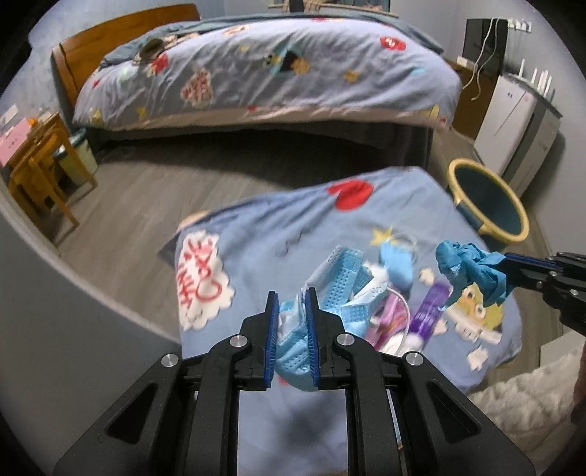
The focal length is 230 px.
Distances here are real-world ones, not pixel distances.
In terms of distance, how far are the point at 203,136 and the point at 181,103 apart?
0.295m

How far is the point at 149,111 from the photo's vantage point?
2.323 feet

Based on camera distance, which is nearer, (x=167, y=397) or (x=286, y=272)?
(x=167, y=397)

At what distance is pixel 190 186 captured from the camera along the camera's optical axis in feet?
2.486

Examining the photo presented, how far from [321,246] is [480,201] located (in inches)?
21.06

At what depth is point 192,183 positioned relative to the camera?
2.512 ft

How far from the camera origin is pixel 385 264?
0.270 m

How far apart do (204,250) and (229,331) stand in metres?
0.130

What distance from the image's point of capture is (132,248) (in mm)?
606

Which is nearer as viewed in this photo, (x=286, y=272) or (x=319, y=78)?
(x=286, y=272)

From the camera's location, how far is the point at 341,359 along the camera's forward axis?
0.072 meters

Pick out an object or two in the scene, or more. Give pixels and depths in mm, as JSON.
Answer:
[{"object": "big bed", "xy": [264, 69], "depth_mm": 534}, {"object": "blue face mask", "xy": [293, 344], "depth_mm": 114}]

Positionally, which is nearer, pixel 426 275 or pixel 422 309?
pixel 422 309

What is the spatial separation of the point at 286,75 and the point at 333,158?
38.2cm

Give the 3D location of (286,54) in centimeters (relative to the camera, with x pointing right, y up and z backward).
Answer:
(-2.0, 55.0, -49.2)

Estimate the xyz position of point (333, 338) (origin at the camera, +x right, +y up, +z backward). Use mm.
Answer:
(15, -37, -79)

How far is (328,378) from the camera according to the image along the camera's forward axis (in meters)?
0.065

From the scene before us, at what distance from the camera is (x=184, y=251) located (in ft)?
1.036
